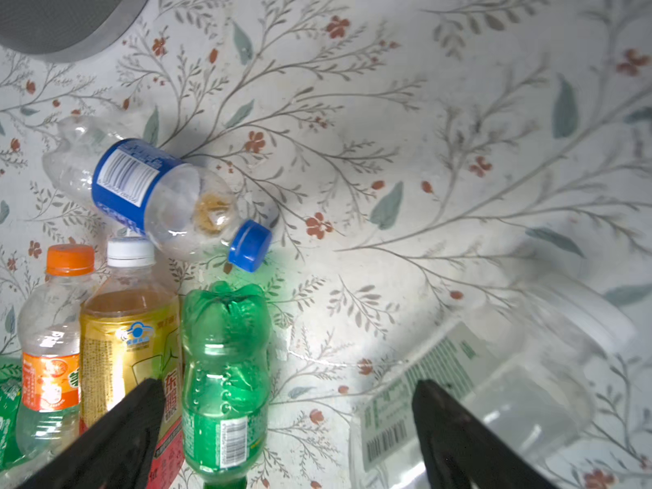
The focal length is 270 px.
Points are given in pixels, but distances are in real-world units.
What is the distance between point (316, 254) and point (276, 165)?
69 millimetres

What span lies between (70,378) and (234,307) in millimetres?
149

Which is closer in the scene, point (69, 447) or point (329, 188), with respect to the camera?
point (69, 447)

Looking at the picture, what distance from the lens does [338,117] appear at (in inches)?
7.58

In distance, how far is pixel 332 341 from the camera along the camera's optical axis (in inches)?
8.37

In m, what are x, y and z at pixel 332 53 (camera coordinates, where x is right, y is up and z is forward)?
(0.003, 0.122, 0.188)

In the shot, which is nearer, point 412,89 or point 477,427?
point 477,427

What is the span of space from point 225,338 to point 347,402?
11.1 centimetres

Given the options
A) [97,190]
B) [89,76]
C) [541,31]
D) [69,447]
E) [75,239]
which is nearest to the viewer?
[69,447]

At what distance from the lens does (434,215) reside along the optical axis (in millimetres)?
194

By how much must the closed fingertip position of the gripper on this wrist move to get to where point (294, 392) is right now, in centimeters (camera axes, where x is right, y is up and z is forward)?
(-1.4, -6.2, 12.6)

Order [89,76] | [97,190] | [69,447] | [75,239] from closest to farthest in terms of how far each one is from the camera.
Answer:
[69,447] → [97,190] → [89,76] → [75,239]

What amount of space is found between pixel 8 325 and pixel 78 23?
0.285 m

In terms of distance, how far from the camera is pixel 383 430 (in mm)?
173

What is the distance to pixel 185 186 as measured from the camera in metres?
0.161

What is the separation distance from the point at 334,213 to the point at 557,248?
0.139 m

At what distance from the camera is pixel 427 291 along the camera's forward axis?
0.201m

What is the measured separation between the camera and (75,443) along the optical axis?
61mm

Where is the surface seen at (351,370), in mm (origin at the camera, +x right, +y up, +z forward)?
(18, -89, 213)

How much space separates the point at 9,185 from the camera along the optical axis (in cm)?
22.6

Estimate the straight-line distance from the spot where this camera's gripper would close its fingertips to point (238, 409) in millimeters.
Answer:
98

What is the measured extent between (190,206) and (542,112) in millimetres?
220

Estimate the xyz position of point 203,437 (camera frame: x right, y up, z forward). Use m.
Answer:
(-0.078, -0.112, 0.165)

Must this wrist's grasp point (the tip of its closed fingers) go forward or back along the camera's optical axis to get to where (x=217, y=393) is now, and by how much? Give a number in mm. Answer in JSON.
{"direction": "forward", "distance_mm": 69}

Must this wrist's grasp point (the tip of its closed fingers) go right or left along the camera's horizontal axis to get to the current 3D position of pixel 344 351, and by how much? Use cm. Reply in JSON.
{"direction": "right", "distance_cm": 2.4}

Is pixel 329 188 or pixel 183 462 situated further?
pixel 183 462

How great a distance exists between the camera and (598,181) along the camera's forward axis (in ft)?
0.603
